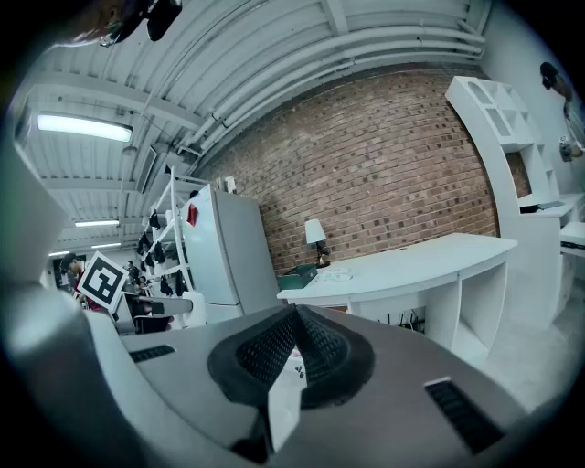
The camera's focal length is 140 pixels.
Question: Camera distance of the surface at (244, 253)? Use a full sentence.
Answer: Judging by eye, the surface at (244, 253) is 42.8 inches from the camera.

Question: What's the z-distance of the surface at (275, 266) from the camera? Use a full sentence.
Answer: The estimated depth of the surface at (275, 266) from the camera is 57.4 inches.

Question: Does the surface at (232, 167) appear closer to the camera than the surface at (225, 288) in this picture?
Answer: No

